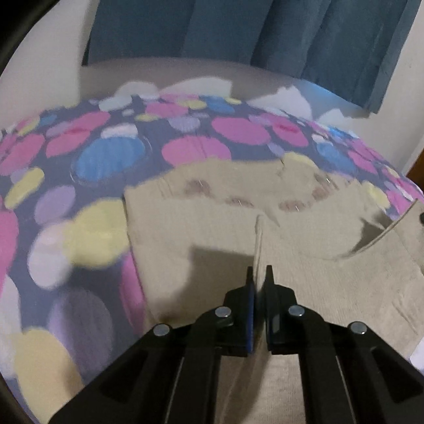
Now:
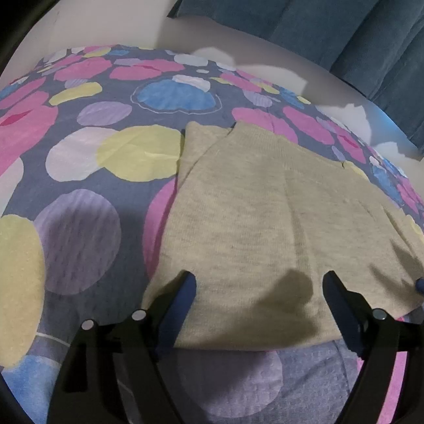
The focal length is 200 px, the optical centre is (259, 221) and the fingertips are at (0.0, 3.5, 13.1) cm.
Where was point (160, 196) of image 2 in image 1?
[125, 271]
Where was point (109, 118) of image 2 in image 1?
[60, 207]
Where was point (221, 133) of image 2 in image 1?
[155, 187]
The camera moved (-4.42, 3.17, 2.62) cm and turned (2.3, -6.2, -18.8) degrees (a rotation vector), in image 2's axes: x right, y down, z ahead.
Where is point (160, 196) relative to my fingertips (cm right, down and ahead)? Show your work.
Same point in image 1: (125, 271)
Lens distortion: too large to triangulate
Depth by eye ~ 13.7 cm
Right of the camera ~ -7.5 cm
Down from the camera ~ -1.9 cm
From the fingertips = (right, down, depth) - fingertips = (-7.5, -1.9, 13.7) - (0.0, 3.5, 13.1) = (-7.5, -5.4, 0.6) cm
Between the fingers? no
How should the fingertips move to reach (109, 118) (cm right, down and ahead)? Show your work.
Same point in image 1: (60, 207)
Lens distortion: too large to triangulate
Depth by eye ~ 16.1 cm
Right of the camera ~ -17.6 cm
Down from the camera ~ -12.1 cm
From the fingertips = (right, down, depth) - fingertips = (-17.6, -12.1, 16.1) - (0.0, 3.5, 13.1) = (-17.6, -15.6, 3.0) cm
Between the fingers? no
